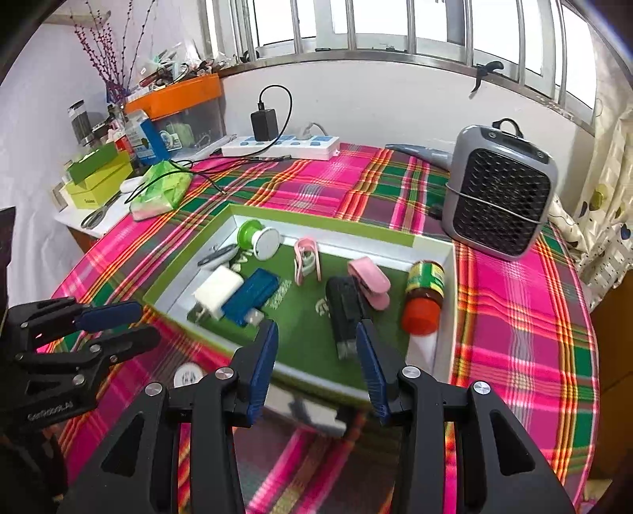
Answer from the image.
How do point (489, 246) and point (396, 97) compare, which is closer to the camera? -> point (489, 246)
is point (221, 114) closer than 0.3 m to the camera
(yes/no) -> no
Where along the depth axis is point (393, 108), counting from the camera? Give it in meters. -> 0.466 m
How far is point (476, 240) from where the picture was taken? Give it in meters. -> 0.213 m
So how far is point (460, 420) from point (476, 240)? Give it in meters. -> 0.208 m
